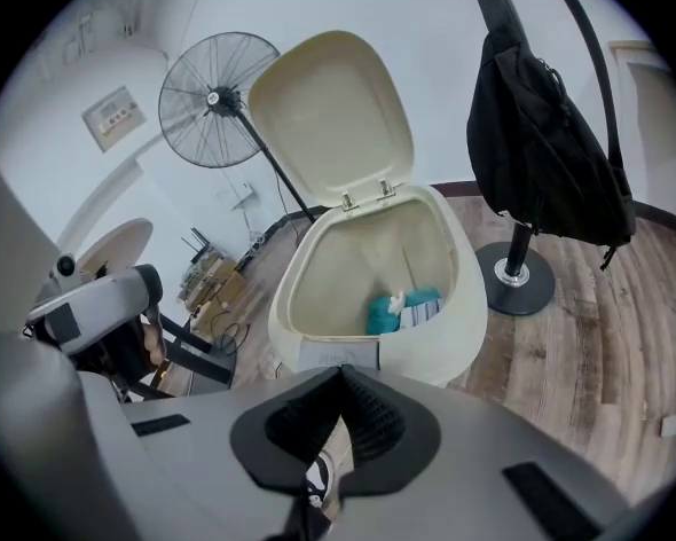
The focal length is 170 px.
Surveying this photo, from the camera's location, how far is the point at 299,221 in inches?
70.58

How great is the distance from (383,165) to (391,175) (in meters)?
0.020

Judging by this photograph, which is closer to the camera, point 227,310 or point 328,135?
point 328,135

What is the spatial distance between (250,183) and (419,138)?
163.1 cm

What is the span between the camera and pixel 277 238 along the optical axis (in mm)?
1767

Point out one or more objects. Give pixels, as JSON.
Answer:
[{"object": "small grey panel", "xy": [338, 355]}]

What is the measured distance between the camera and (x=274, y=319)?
190mm

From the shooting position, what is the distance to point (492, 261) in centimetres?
47.4

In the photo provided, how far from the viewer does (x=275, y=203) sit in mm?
1851

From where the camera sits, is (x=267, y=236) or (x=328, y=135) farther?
(x=267, y=236)

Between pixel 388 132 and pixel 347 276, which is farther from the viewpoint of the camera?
pixel 347 276

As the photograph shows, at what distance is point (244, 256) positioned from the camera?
5.735 feet

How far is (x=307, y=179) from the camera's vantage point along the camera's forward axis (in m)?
0.272

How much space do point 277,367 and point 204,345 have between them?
76.7cm

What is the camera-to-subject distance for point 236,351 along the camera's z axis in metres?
0.866

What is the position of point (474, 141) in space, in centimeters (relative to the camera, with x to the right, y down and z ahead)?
(22.2, -21.4, 20.3)

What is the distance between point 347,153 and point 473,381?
562 millimetres

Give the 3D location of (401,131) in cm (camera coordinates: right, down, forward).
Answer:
(8.3, -18.4, 18.7)
